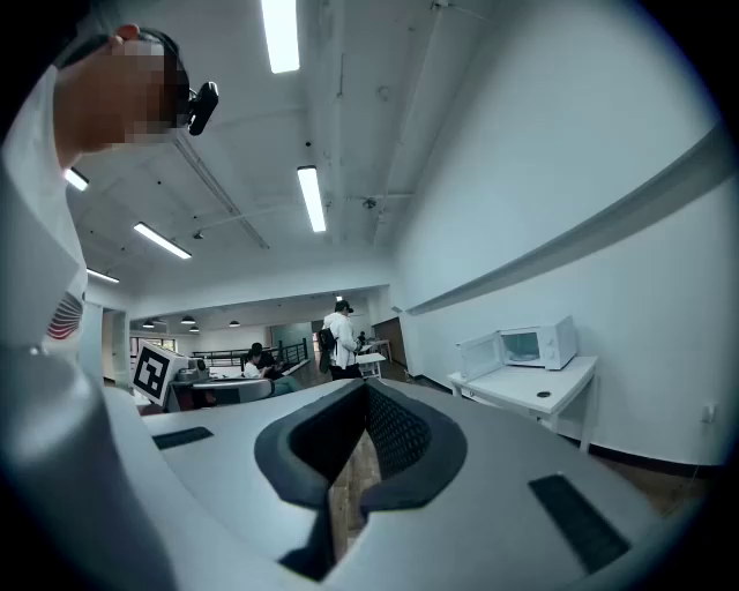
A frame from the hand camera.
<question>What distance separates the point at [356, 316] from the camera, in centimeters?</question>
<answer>544.8</answer>
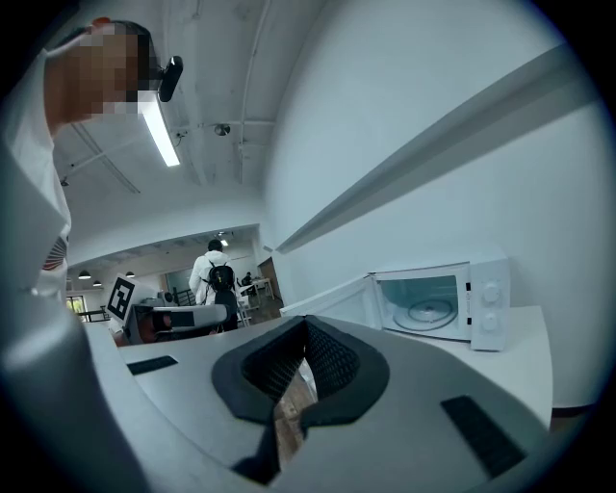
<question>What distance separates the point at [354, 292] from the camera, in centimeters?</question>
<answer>48.6</answer>
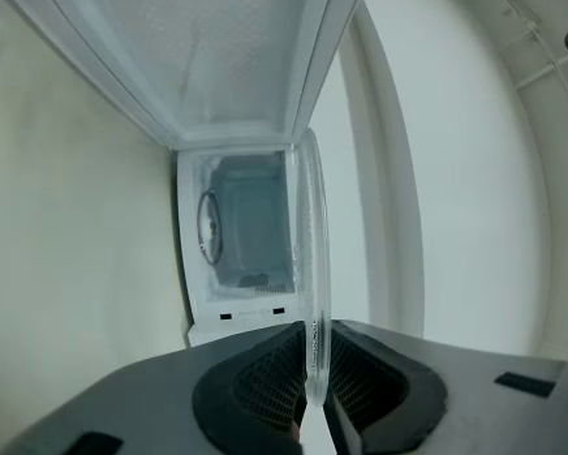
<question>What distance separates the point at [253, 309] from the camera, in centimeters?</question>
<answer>36.7</answer>
